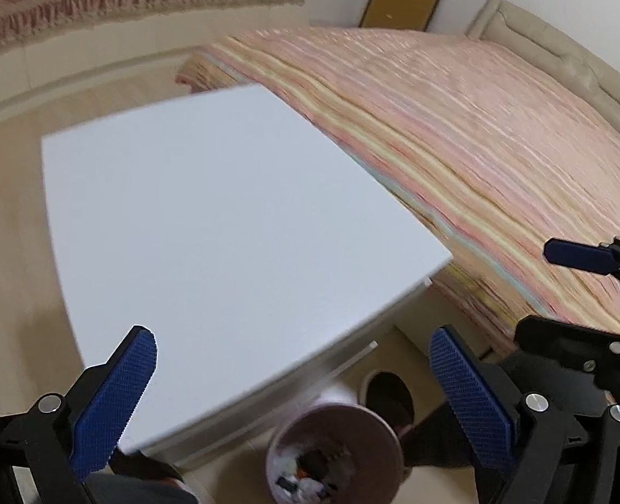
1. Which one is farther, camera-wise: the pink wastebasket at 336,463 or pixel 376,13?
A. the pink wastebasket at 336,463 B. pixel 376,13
B
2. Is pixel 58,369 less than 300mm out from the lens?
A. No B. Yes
A
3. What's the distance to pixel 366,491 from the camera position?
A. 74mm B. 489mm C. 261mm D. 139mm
B
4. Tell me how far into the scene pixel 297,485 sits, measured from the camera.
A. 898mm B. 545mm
B
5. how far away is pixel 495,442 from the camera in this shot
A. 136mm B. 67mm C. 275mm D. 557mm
B
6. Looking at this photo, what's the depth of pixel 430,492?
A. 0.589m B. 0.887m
A
